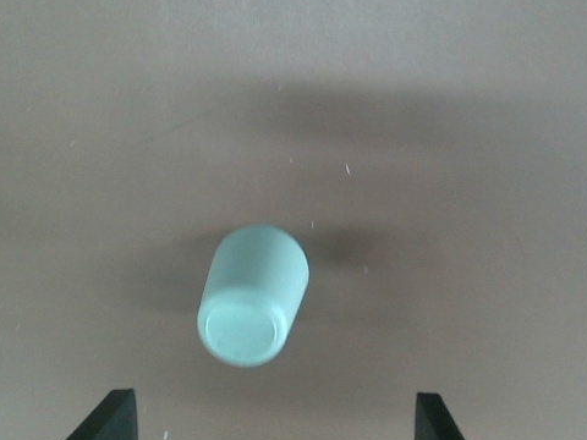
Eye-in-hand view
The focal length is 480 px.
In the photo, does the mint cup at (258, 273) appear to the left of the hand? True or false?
true

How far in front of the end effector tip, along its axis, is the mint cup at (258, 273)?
The approach-axis offset between the TCP and the mint cup at (258, 273) is 0.139 metres.

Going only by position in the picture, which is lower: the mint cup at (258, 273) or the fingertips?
In the picture, the fingertips appear lower than the mint cup at (258, 273).

